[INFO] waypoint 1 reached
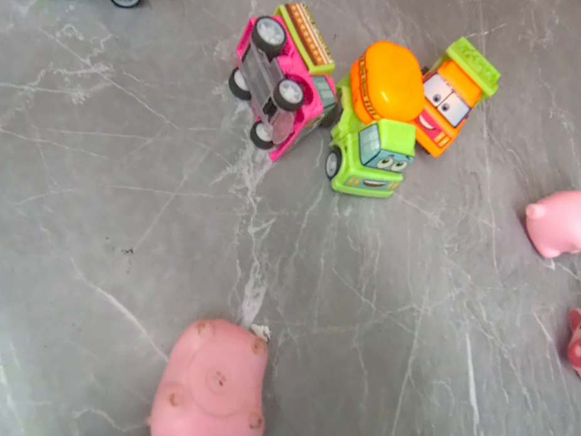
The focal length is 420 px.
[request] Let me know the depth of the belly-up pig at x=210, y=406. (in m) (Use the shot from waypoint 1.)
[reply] 0.11
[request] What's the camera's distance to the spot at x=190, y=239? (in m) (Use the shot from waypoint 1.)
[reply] 0.15
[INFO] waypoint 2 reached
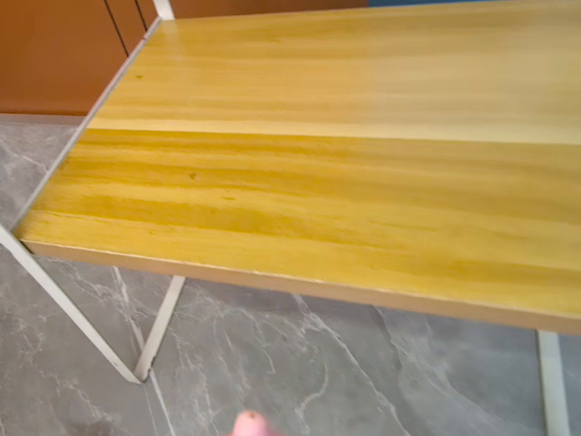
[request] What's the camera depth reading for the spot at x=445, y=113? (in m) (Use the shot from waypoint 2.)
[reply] 0.21
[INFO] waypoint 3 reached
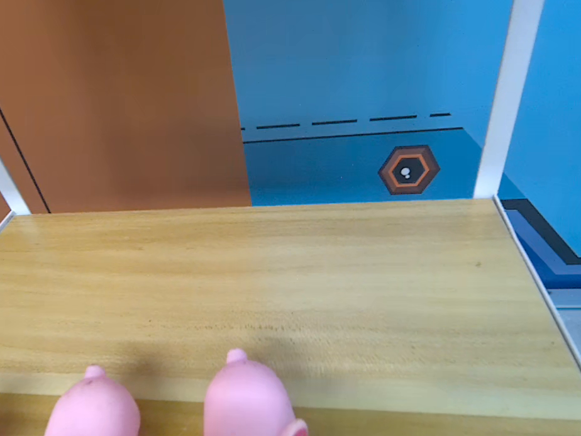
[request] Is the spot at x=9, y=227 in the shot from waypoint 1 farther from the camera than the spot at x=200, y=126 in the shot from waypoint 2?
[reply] No.
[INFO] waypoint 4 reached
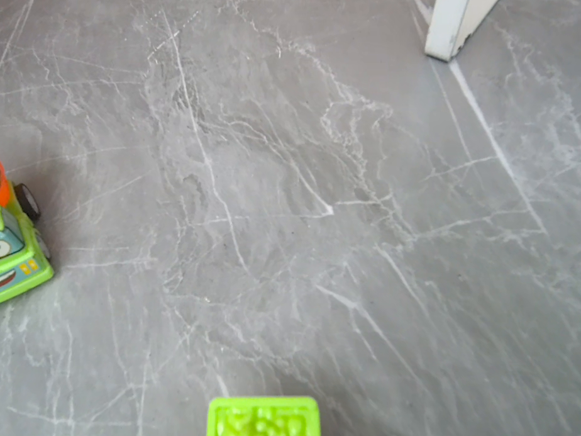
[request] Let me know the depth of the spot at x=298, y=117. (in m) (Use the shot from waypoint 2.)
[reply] 0.22
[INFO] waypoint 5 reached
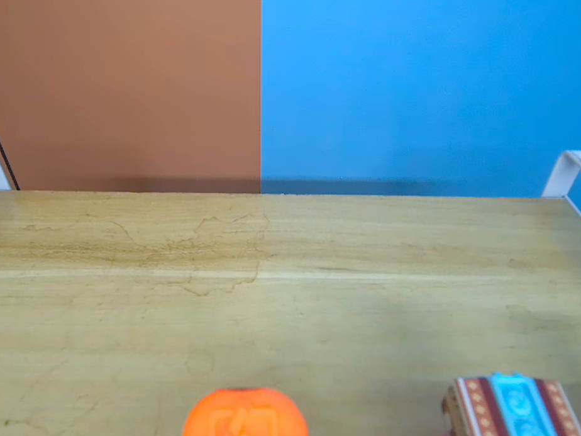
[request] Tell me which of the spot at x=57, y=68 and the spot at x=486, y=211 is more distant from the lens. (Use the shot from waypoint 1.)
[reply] spot at x=486, y=211
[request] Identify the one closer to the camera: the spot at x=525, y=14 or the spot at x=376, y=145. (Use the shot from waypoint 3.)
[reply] spot at x=525, y=14
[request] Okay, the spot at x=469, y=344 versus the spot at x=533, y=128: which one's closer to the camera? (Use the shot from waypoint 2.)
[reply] spot at x=533, y=128
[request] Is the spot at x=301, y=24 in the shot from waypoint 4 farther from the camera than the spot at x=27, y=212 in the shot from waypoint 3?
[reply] No.
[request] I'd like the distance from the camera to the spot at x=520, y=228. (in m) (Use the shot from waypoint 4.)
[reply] 0.15
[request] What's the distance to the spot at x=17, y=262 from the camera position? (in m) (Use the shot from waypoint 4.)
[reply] 0.13
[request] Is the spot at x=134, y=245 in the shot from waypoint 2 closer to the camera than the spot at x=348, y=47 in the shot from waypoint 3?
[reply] Yes.
